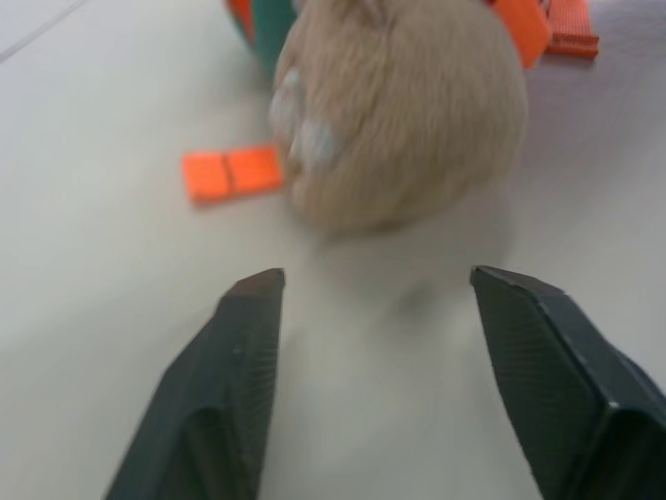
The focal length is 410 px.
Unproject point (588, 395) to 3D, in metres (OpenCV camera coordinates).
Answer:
(0.038, 0.021, 0.060)

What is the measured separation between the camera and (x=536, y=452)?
0.071m

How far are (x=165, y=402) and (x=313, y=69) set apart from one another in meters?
0.078

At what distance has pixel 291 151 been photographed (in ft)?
0.369

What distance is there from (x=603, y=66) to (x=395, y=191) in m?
0.148

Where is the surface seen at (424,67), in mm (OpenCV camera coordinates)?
(20, -41, 92)

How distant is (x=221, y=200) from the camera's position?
0.137 meters

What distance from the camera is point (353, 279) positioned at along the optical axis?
120 mm

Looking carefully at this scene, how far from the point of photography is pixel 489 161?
0.337 ft

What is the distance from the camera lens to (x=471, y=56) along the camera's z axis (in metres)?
0.095

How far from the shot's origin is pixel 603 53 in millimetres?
185

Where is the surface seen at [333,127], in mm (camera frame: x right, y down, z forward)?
(0, -29, 96)

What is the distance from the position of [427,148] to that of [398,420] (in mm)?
64

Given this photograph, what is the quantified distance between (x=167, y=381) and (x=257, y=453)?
0.020 meters

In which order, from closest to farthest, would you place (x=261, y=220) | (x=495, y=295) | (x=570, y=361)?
(x=570, y=361), (x=495, y=295), (x=261, y=220)

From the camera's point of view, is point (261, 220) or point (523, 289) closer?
point (523, 289)

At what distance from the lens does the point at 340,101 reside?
0.094 m

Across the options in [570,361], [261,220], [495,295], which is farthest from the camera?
[261,220]

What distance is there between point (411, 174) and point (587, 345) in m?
0.052

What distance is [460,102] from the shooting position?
0.093 metres

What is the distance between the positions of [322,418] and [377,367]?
0.063 ft

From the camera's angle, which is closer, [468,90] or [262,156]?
[468,90]

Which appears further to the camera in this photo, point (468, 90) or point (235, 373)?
point (468, 90)
